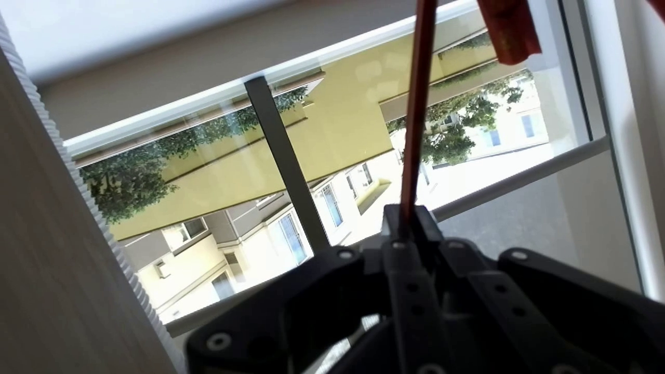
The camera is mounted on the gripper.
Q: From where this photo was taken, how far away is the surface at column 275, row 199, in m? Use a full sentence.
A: Looking through the camera, the surface at column 275, row 199 is about 1.020 metres away.
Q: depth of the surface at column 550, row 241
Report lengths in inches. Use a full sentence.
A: The surface at column 550, row 241 sits 42.2 inches from the camera.
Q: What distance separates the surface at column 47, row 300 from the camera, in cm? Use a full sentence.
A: In this image, the depth of the surface at column 47, row 300 is roughly 15.0 centimetres.
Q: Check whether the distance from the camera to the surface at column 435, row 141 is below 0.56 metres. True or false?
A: False.
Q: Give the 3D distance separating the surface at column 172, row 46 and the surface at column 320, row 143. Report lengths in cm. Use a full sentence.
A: The vector from the surface at column 172, row 46 to the surface at column 320, row 143 has a length of 41.7 centimetres.
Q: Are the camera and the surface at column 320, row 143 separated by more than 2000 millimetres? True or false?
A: False.
